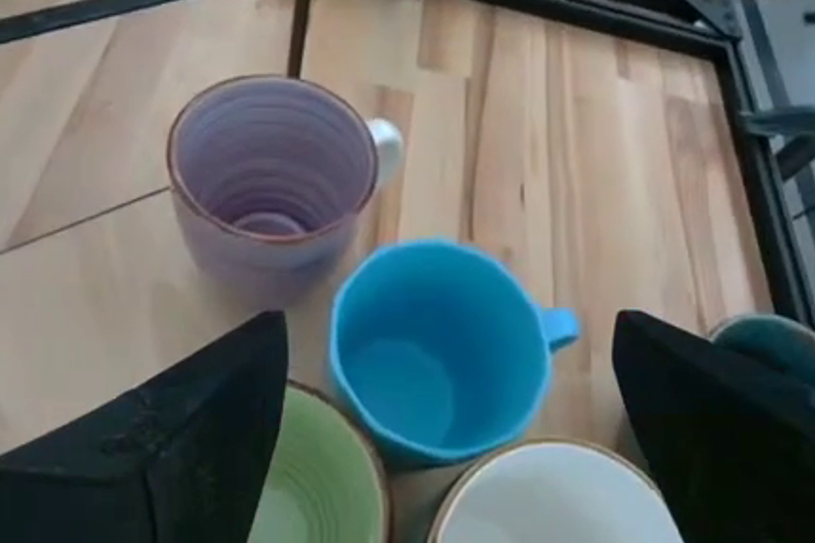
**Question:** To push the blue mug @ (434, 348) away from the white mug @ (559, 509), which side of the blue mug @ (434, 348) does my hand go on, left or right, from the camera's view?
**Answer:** Right

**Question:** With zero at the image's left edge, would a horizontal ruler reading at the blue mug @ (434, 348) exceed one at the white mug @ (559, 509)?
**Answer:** No

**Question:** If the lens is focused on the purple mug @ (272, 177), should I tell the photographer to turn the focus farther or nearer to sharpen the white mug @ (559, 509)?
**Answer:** Nearer

